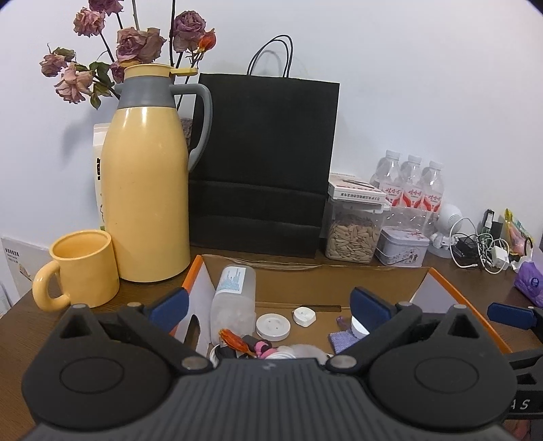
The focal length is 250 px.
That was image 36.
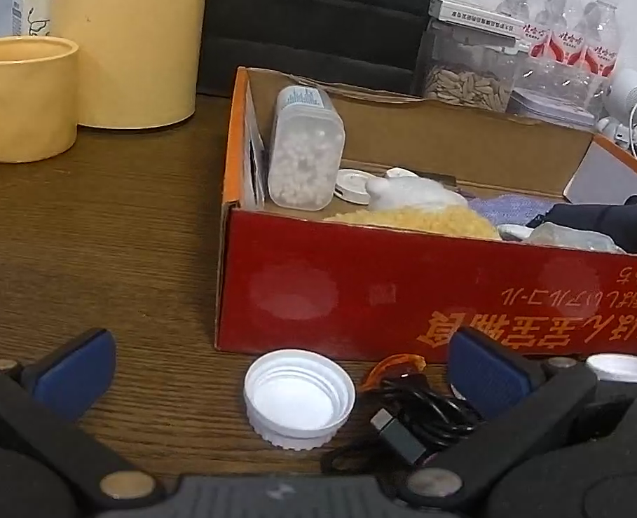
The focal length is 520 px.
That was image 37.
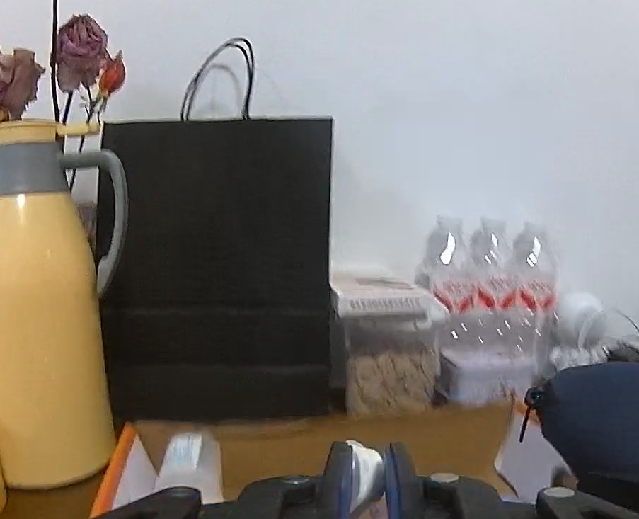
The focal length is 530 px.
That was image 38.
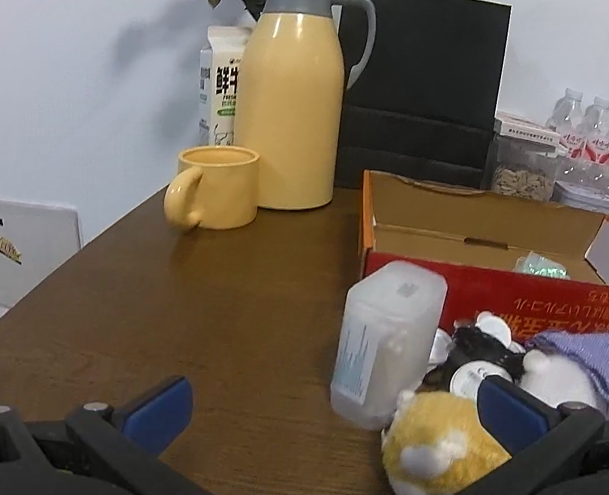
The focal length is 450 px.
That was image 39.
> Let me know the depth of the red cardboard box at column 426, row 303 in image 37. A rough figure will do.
213 millimeters.
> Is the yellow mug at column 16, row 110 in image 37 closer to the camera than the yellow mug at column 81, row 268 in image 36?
No.
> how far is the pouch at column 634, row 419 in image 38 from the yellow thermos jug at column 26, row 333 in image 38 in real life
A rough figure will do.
419 millimeters.
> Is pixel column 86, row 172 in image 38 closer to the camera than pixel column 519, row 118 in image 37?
No.
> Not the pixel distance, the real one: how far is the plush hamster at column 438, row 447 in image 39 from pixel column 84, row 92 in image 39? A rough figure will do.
934 millimeters.
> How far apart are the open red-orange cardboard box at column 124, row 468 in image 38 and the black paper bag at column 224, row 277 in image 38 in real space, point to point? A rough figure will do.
261 millimeters.
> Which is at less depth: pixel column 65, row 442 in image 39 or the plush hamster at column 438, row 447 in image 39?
Pixel column 65, row 442 in image 39.
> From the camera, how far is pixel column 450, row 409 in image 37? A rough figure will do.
173 millimeters.
